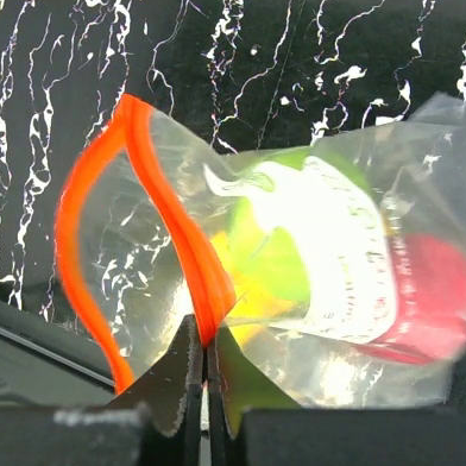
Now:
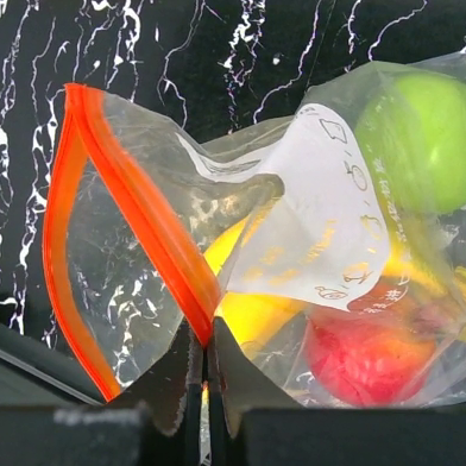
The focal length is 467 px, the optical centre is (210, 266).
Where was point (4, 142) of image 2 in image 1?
[2, 129]
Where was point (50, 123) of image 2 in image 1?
[46, 110]
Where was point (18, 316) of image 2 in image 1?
[16, 293]
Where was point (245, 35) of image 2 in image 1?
[226, 28]
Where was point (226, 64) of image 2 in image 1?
[209, 55]
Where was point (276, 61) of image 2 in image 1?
[254, 51]
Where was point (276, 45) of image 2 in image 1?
[253, 38]
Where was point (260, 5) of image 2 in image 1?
[239, 2]
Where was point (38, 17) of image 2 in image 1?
[34, 12]
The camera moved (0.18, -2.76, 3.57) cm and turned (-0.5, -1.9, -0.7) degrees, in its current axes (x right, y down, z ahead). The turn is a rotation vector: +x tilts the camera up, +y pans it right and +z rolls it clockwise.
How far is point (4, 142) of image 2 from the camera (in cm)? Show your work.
In image 1: (2, 129)
Lens distortion: small
Corrected for the turn = (2, 129) rotated by (0.5, 1.9, 0.7) degrees = (21, 124)
Parallax in y = 124 - 142 = -18 px
Pixels from centre = 124 - 266 = -142 px
Depth = (focal length · move down - pixels from centre · move ahead) / parallax = (467 · (-2.76) - (-142) · 3.57) / (-18) = (-1288.92 - (-506.94)) / (-18) = -781.98 / (-18) = 43.4 cm
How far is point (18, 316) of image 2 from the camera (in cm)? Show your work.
In image 1: (16, 293)
Lens distortion: small
Corrected for the turn = (16, 293) rotated by (0.5, 1.9, 0.7) degrees = (34, 286)
Parallax in y = 286 - 316 = -30 px
Pixels from centre = 286 - 266 = 20 px
Depth = (focal length · move down - pixels from centre · move ahead) / parallax = (467 · (-2.76) - 20 · 3.57) / (-30) = (-1288.92 - 71.4) / (-30) = -1360.32 / (-30) = 45.3 cm
